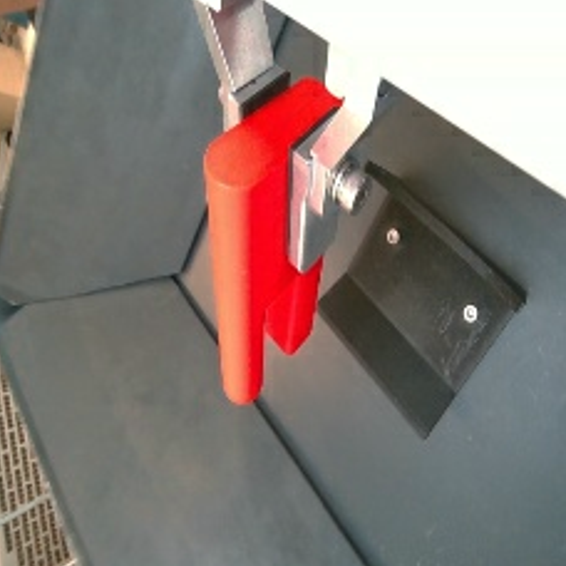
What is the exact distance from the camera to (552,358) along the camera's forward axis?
28.3cm

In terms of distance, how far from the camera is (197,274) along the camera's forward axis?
467 mm

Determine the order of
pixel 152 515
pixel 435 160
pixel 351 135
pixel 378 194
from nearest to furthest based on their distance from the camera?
pixel 351 135
pixel 435 160
pixel 378 194
pixel 152 515

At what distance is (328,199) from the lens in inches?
4.46

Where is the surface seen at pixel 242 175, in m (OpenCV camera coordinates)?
(-0.012, -0.023, 0.108)

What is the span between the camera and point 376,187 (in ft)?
1.14

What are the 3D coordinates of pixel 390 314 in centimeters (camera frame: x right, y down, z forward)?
(9.2, 2.0, 33.7)

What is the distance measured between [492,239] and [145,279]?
1.236ft

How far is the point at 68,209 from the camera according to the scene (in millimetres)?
438

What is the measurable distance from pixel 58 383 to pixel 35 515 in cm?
60.3

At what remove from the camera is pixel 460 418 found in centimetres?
31.6

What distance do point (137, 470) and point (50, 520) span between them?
2.201 ft

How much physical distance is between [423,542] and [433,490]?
0.124 feet

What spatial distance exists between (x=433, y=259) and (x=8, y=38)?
2734 millimetres

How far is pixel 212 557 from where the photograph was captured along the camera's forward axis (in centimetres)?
35.6

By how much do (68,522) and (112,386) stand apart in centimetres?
11.1

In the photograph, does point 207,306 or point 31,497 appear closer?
point 207,306

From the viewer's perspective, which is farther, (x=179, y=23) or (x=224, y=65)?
(x=179, y=23)

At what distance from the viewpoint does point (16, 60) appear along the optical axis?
6.683ft

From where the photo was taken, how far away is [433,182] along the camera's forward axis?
1.057 ft

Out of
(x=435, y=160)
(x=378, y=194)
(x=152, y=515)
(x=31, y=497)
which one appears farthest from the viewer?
(x=31, y=497)

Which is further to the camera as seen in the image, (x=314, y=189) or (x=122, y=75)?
(x=122, y=75)

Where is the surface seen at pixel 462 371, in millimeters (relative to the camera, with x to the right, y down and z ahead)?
(141, 52, 308)
